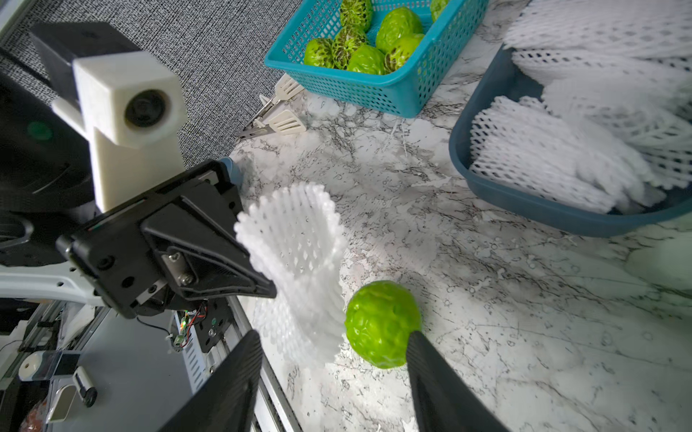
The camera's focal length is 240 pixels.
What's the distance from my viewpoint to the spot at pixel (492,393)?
8.3 in
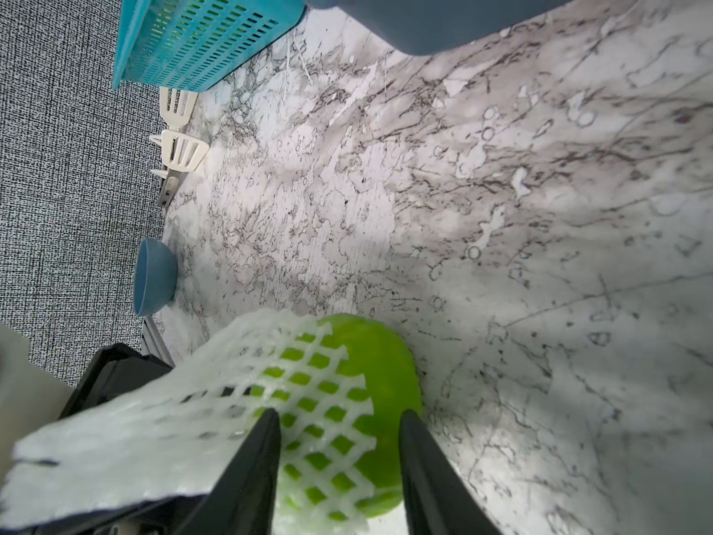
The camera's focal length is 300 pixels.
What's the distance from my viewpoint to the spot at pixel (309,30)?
9.5 in
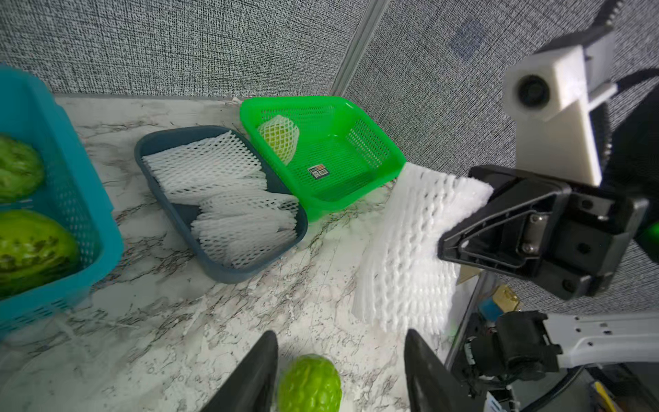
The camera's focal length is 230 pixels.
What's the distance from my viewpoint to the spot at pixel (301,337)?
13.0 in
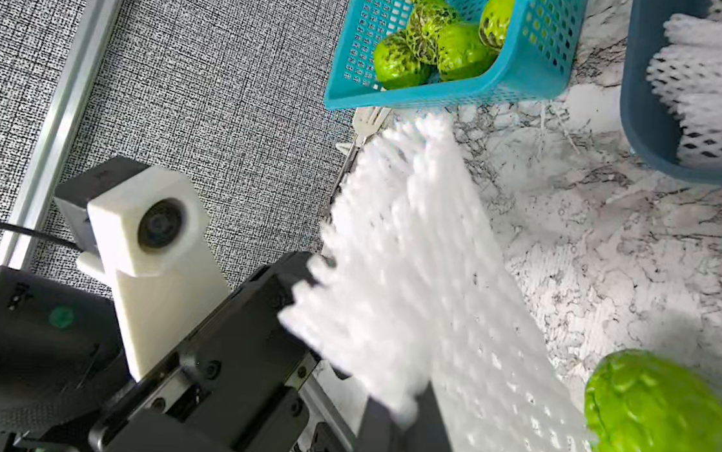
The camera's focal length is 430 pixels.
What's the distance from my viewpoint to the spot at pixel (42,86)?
24.9 in
